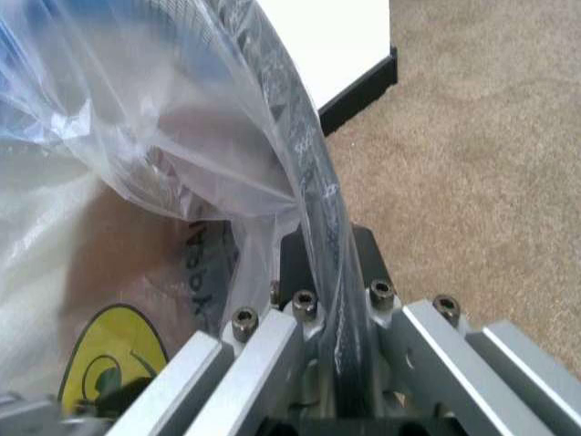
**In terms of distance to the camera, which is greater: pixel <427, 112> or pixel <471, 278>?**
pixel <427, 112>

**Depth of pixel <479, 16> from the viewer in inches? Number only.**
22.2

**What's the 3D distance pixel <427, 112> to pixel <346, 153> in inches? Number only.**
5.8

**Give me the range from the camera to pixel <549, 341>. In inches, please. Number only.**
12.8

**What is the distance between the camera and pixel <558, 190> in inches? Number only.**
15.2

